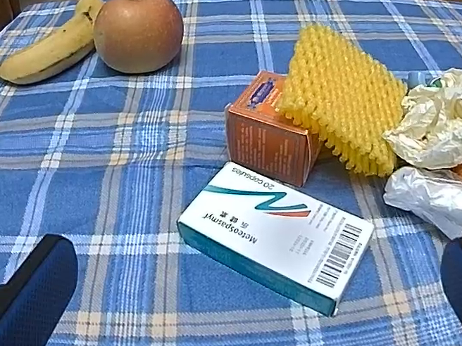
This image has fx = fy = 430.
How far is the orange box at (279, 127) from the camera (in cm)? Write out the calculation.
True span ≈ 5.6 cm
Endpoints: (229, 105), (319, 145)
Apparent span = √((319 − 229)² + (145 − 105)²) = 98 px
Distance = focal length × true span ÷ apparent span = 430 × 5.6 ÷ 98 = 24.6 cm
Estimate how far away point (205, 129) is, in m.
0.294
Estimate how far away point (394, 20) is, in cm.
44.2
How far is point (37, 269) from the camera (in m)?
0.086
